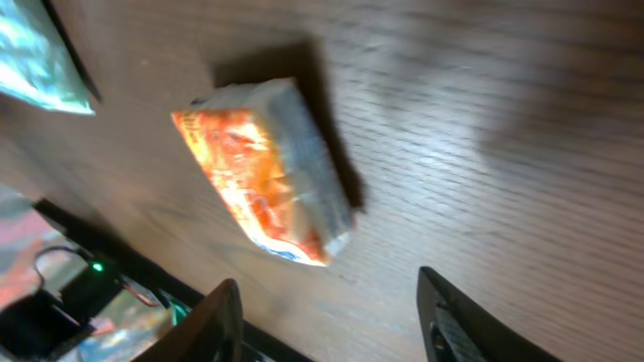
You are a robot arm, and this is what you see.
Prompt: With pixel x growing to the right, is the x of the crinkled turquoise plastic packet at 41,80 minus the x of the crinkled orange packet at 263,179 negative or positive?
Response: negative

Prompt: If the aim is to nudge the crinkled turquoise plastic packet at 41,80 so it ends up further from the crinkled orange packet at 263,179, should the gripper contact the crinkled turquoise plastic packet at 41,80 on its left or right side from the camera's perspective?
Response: right

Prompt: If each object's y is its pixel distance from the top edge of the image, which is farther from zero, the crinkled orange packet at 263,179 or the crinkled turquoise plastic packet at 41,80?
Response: the crinkled orange packet

